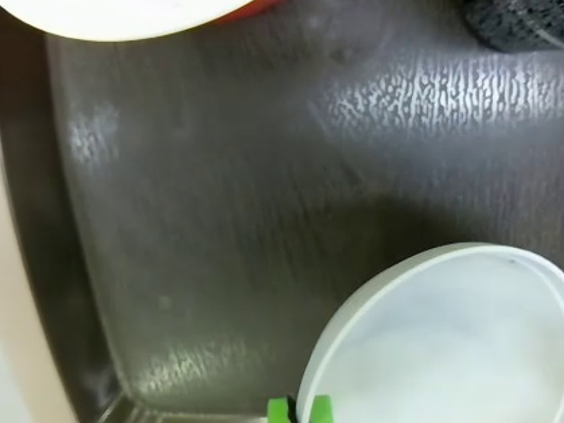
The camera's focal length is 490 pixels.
**Estimate the depth separation of pixel x=245, y=169 relative to pixel x=444, y=284. Report lengths in cm.**
5.5 cm

**Do you think pixel x=295, y=221 or pixel x=399, y=389 is closer to the camera?**
Pixel x=399, y=389

**What depth would a depth sensor at the camera report for the bowl at x=455, y=368 in cm?**
15.8 cm

**What is the true 3D distance from the bowl at x=455, y=368 to pixel x=448, y=275 in cm?**
3.8 cm

**I need the actual distance from pixel x=399, y=389 to pixel x=268, y=171, not the on-screen one. Report lengths in cm.**
10.1 cm

**Tell me the distance from the viewpoint to pixel x=448, y=275. Report lengths in cm.**
14.6 cm

